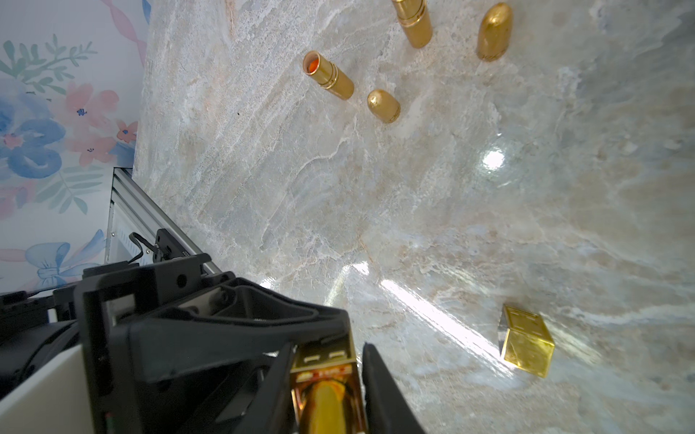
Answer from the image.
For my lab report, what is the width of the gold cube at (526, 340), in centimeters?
About 3.8cm.
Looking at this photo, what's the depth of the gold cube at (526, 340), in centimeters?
About 14.9cm.
